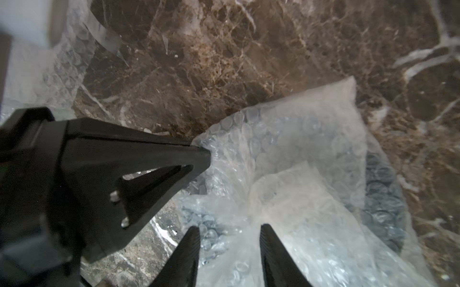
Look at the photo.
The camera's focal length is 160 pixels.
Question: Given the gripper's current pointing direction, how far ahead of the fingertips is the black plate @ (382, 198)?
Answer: 0.02 m.

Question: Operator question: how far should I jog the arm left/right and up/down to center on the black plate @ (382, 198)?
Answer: 0.10 m to the right, 0.01 m up.

